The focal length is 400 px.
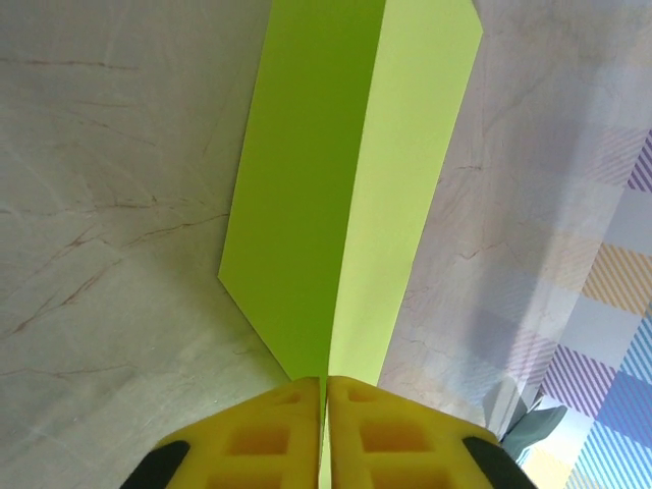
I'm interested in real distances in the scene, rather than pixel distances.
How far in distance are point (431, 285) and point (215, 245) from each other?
0.128 meters

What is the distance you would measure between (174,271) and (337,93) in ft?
0.178

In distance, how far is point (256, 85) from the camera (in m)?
0.091

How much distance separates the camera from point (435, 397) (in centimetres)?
26.1

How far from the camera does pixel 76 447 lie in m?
0.091

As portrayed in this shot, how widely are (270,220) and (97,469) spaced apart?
7.4 centimetres

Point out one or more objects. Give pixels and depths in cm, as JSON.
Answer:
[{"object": "creased lime-green paper sheet", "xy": [307, 204], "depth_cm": 8.9}, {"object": "pale marbled tabletop", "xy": [103, 204], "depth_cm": 7.7}]

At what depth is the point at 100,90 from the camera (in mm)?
70

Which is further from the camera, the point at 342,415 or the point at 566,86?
the point at 566,86

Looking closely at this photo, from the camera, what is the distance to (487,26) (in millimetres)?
154

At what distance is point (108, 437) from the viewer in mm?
96

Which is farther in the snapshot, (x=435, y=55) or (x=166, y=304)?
(x=435, y=55)

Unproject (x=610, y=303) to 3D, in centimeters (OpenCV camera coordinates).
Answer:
(44.5, 8.8, 60.6)

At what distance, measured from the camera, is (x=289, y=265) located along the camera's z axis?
9.4 centimetres

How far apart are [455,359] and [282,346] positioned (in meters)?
0.197

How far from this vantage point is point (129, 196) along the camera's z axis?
0.263ft

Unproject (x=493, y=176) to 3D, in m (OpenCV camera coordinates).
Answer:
(0.090, -0.036, 0.206)

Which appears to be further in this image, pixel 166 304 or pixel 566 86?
pixel 566 86
